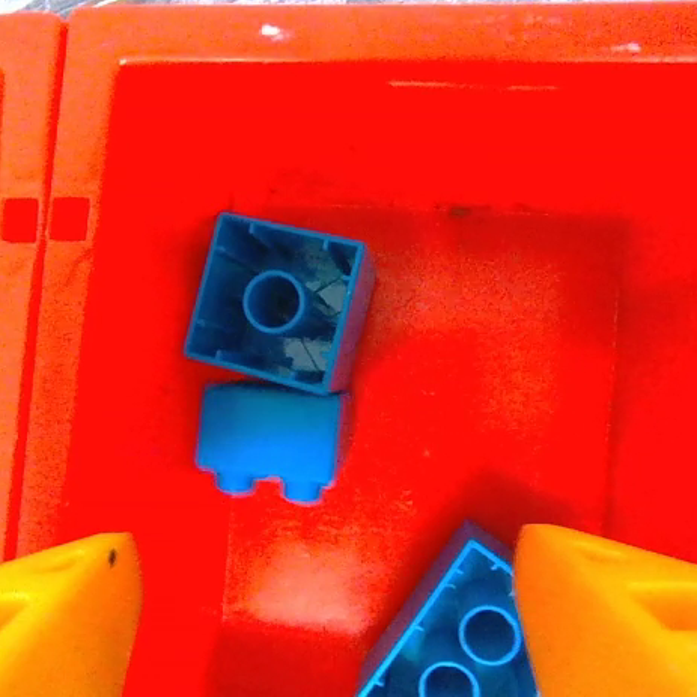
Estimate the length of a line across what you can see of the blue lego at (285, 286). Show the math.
Physical size: about 3.2 cm
Opposite edges: (262, 378), (301, 229)
Apparent size = sqrt((301 - 262)^2 + (378 - 229)^2) = 154 px
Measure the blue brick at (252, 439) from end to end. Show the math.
Physical size: about 3.1 cm
Opposite edges: (200, 433), (339, 450)
Apparent size = sqrt((339 - 200)^2 + (450 - 433)^2) = 140 px
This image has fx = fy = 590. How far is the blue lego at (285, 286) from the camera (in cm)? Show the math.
Depth = focal length * physical size / apparent size = 590 * 3.2 / 154 = 12.3 cm
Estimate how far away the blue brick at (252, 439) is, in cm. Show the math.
Depth = focal length * physical size / apparent size = 590 * 3.1 / 140 = 13.1 cm
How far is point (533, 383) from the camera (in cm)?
15.1
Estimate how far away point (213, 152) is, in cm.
11.6
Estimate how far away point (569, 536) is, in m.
0.085
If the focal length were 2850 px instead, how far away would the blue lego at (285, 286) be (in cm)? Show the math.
Depth = focal length * physical size / apparent size = 2850 * 3.2 / 154 = 59.2 cm
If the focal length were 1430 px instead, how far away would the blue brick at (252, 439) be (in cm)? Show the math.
Depth = focal length * physical size / apparent size = 1430 * 3.1 / 140 = 31.7 cm
